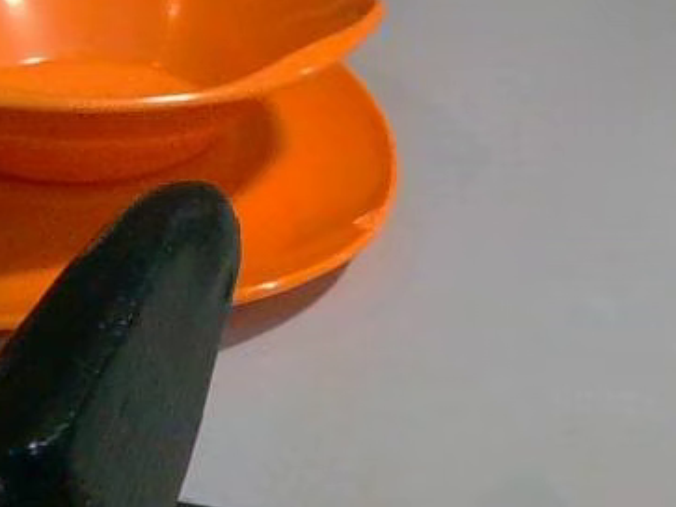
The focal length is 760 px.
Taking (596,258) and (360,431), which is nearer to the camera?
(360,431)

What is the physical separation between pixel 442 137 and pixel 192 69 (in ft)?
0.335

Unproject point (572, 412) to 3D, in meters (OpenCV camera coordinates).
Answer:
(0.059, 0.040, 0.190)

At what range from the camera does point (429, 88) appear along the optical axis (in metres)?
0.341

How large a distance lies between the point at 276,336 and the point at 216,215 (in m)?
0.110

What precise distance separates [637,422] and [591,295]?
4.9 centimetres

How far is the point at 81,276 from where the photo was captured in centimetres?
7.5

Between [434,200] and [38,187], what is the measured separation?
12.4 cm

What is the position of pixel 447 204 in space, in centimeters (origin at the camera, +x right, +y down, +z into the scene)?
(3.8, -1.7, 26.0)

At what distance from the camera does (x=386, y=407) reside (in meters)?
0.187

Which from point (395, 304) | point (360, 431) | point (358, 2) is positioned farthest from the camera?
point (358, 2)

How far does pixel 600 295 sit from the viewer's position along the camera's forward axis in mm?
229

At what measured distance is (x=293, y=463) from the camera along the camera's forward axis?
173 mm

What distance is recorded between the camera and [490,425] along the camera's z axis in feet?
0.607

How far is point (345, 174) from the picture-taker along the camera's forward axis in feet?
0.811

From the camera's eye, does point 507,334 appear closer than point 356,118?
Yes

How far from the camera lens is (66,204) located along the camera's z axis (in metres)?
0.228

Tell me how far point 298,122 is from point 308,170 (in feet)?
0.096

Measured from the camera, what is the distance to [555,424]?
18.7 centimetres

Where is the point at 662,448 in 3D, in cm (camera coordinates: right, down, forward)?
(7.9, 4.8, 18.2)

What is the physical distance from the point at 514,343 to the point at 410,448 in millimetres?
48

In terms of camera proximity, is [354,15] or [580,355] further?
[354,15]

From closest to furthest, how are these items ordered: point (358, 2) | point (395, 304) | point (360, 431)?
1. point (360, 431)
2. point (395, 304)
3. point (358, 2)
